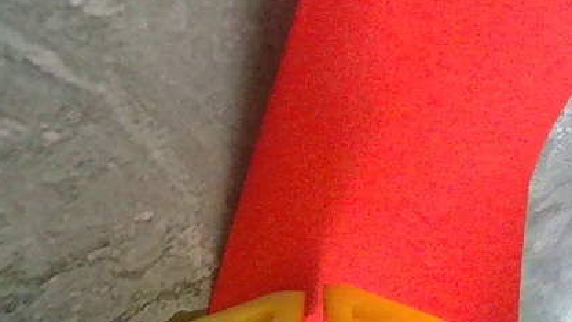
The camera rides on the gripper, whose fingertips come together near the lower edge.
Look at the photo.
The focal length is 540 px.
For this frame, decide whether the end effector is aligned with the paper located at (446, 57) to within 30 millimeters. Answer: No
Would the paper located at (446, 57) remain out ahead of the end effector after it moves 40 millimeters forward? Answer: No
